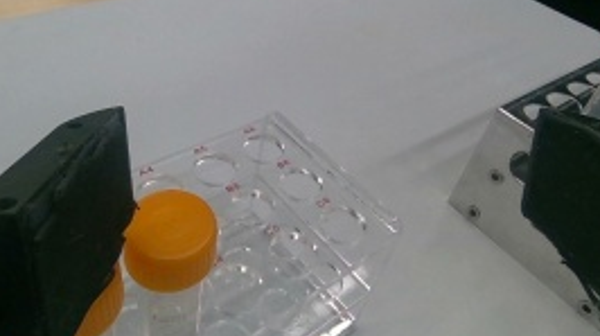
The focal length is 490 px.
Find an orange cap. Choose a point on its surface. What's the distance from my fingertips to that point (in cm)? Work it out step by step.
Where the fingertips would meet: pixel (320, 135), depth: about 11.2 cm
Orange cap: pixel (172, 228), depth: about 9.4 cm
Ahead = object depth - fingertip depth = 9.4 - 11.2 = -1.8 cm
Right of the fingertips: about -3.0 cm
Down from the fingertips: about 1.8 cm
Straight-line distance = sqrt(ahead^2 + right^2 + down^2) = sqrt((-1.8)^2 + (-3.0)^2 + 1.8^2) = 3.9 cm
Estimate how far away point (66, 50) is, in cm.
36.1
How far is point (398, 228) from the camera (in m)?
0.18
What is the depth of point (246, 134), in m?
0.21
